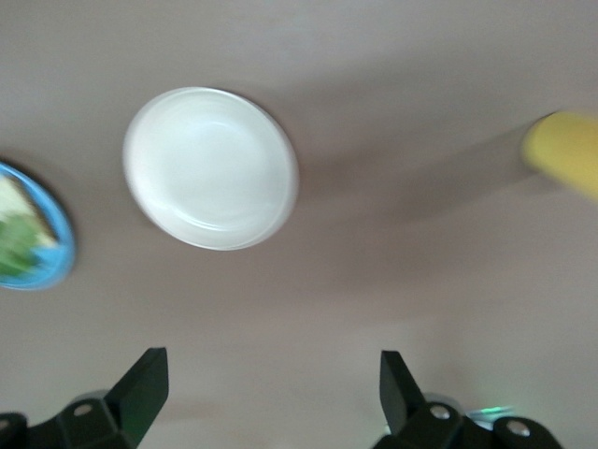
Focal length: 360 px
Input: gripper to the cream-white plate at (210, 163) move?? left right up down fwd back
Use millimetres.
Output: left: 97 millimeters / up: 103 millimeters / forward: 291 millimeters
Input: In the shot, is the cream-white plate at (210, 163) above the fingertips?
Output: yes
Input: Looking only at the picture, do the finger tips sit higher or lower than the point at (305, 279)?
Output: lower
